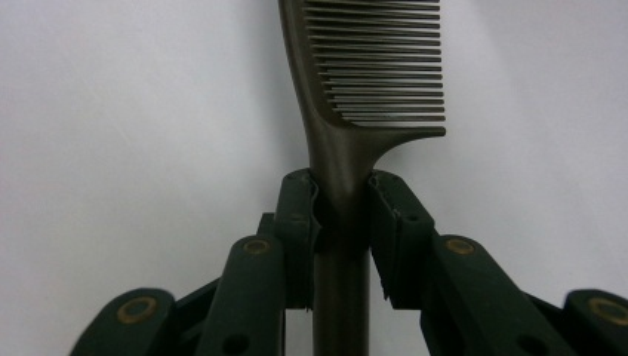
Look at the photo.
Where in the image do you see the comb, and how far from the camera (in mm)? (x=371, y=67), 83mm
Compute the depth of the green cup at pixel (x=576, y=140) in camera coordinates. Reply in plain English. I can't tell, because I don't see any green cup.
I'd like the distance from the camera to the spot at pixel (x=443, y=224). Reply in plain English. 130mm from the camera.
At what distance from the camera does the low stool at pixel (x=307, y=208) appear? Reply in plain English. The camera can't see the low stool from here.
